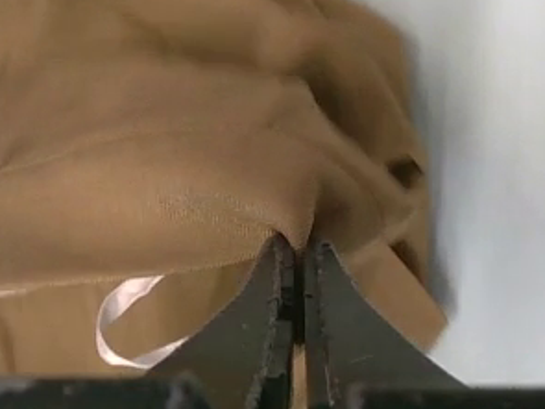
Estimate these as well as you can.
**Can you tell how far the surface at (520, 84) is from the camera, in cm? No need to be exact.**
28 cm

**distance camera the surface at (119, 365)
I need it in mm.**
295 mm

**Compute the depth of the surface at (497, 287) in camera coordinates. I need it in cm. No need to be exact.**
29 cm

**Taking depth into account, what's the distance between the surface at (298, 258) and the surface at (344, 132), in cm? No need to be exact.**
16 cm

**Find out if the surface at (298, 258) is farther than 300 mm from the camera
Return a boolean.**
False

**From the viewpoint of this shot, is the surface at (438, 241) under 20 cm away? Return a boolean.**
False

